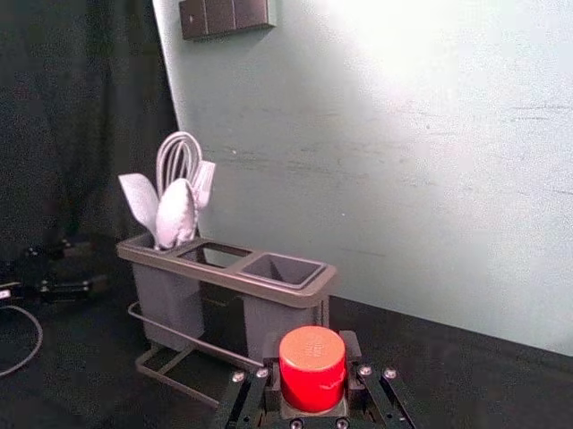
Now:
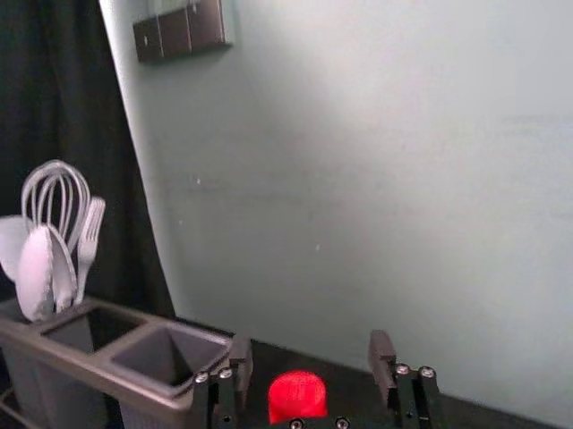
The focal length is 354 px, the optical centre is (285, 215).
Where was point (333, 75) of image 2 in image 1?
[367, 59]
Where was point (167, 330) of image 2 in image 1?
[270, 256]
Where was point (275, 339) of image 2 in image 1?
hidden
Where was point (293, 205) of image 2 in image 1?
[322, 175]
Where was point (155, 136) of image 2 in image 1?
[193, 108]
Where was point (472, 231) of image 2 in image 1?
[483, 204]
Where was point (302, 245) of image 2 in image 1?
[328, 212]
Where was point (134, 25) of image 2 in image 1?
[180, 3]
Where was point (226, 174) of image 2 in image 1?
[260, 146]
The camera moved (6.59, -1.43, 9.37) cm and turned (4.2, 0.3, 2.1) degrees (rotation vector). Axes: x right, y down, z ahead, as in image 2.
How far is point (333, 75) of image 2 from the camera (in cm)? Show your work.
Same point in image 1: (367, 59)
Lens distortion: small
With the camera's turn undone = (367, 59) rotated by (-4.2, -0.3, -2.1) degrees = (358, 86)
Parallax in x = 358 - 333 = 25 px
Pixels from centre = 358 - 285 = 73 px
Depth = (focal length * move right - pixels from centre * move ahead) / parallax = (354 * 6.59 - 73 * 9.37) / 25 = (2332.86 - 684.01) / 25 = 1648.85 / 25 = 66.0 cm
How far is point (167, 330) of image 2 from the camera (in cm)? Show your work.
Same point in image 1: (270, 256)
Lens distortion: small
With the camera's turn undone = (270, 256) rotated by (-4.2, -0.3, -2.1) degrees = (270, 283)
Parallax in x = 270 - 167 = 103 px
Pixels from centre = 270 - 285 = -15 px
Depth = (focal length * move right - pixels from centre * move ahead) / parallax = (354 * 6.59 - (-15) * 9.37) / 103 = (2332.86 - (-140.55)) / 103 = 2473.41 / 103 = 24.0 cm
